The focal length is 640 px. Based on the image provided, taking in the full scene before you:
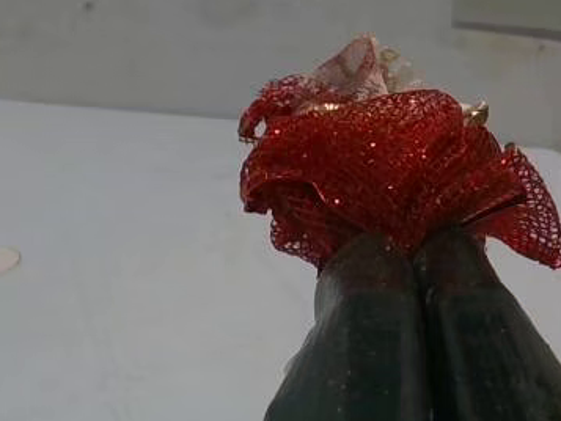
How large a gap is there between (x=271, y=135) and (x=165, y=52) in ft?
2.54

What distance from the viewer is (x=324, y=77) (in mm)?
129

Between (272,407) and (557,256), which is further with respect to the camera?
(557,256)

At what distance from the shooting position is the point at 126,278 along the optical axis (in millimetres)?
394

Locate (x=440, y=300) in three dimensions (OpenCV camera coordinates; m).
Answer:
(0.019, 0.011, 0.075)

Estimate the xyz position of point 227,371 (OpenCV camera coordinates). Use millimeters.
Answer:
(-25, 76, 303)

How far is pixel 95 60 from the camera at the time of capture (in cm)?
87.2

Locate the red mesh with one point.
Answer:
(388, 162)

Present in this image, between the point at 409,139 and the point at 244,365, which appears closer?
the point at 409,139

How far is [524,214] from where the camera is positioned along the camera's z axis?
0.351 ft

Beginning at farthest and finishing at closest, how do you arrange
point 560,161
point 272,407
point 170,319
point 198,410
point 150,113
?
point 150,113 → point 560,161 → point 170,319 → point 198,410 → point 272,407

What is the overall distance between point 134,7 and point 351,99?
0.80 meters

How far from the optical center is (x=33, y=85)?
0.89 m

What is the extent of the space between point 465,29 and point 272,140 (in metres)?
0.64

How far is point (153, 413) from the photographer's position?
277 millimetres

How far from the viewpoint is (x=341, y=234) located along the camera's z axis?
106 mm

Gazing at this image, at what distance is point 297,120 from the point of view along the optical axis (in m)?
0.12

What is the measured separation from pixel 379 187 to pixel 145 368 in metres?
0.23
